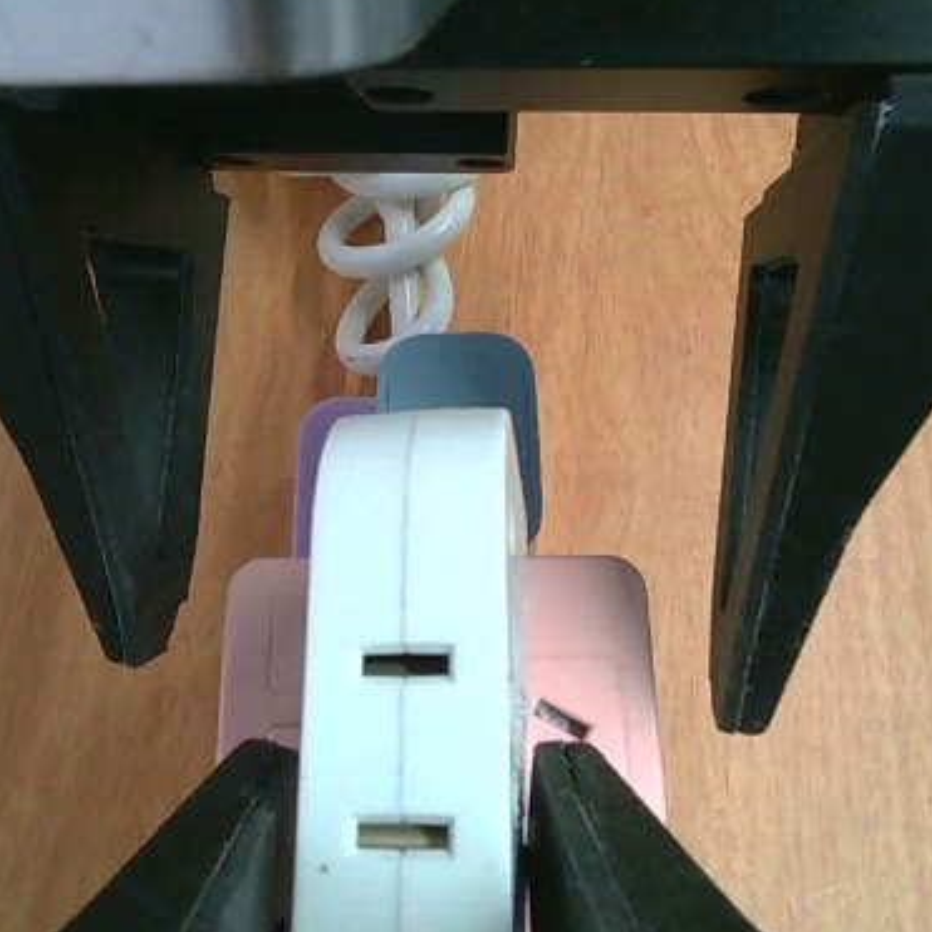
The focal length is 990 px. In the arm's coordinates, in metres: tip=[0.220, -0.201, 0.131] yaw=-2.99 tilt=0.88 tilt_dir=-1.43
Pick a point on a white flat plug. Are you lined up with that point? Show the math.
White flat plug: at (408, 581)
Spot straight below the gripper: (418, 795)
Error right in the image ≈ -0.001 m
Error up in the image ≈ 0.015 m
Image right, in the arm's axes = (cos(yaw), sin(yaw)) = (cos(-2.99), sin(-2.99)) = (-0.989, -0.151)
Image up, in the arm's axes = (-sin(yaw), cos(yaw)) = (0.151, -0.989)
Move = error right × image right + error up × image up = -0.001 × (-0.989, -0.151) + 0.015 × (0.151, -0.989) = (0.003, -0.015) m
Target = tip + move = (0.220, -0.201) + (0.003, -0.015) = (0.223, -0.216) m
Length of the move = √(0.003² + (-0.015)²) = 0.015 m
Lined up (within 0.02 m)? 0.015 < 0.02, so yes
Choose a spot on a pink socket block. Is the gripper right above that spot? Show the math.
Pink socket block: at (584, 631)
Spot straight below the gripper: (418, 795)
Error right in the image ≈ 0.023 m
Error up in the image ≈ 0.025 m
Image right, in the arm's axes = (cos(yaw), sin(yaw)) = (cos(-2.99), sin(-2.99)) = (-0.989, -0.151)
Image up, in the arm's axes = (-sin(yaw), cos(yaw)) = (0.151, -0.989)
Move = error right × image right + error up × image up = 0.023 × (-0.989, -0.151) + 0.025 × (0.151, -0.989) = (-0.019, -0.028) m
Target = tip + move = (0.220, -0.201) + (-0.019, -0.028) = (0.201, -0.229) m
Length of the move = √((-0.019)² + (-0.028)²) = 0.034 m
Lined up (within 0.02 m)? 0.034 ≥ 0.02, so no
